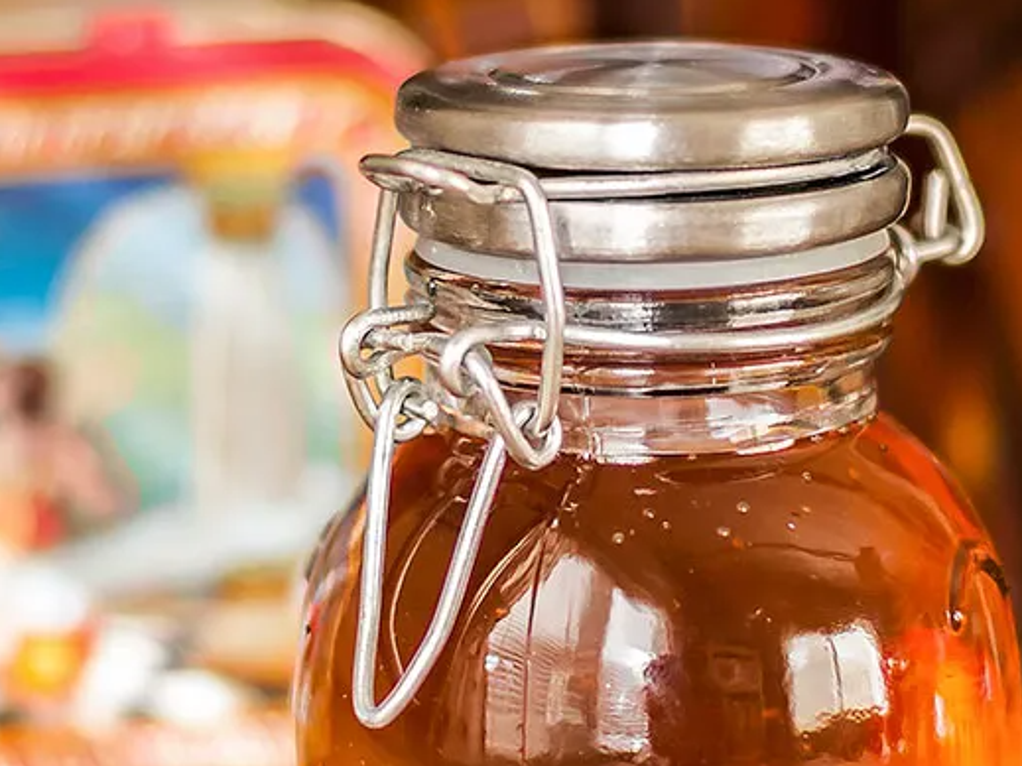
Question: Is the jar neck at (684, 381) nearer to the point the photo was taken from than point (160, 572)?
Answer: Yes

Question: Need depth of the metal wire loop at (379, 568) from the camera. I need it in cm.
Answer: 37.2

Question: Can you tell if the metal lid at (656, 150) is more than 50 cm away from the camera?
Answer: No

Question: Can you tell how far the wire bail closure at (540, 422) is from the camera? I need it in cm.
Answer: 36.6

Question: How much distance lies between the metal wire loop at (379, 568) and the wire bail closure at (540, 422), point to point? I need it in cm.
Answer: 2.2

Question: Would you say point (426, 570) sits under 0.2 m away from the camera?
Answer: No

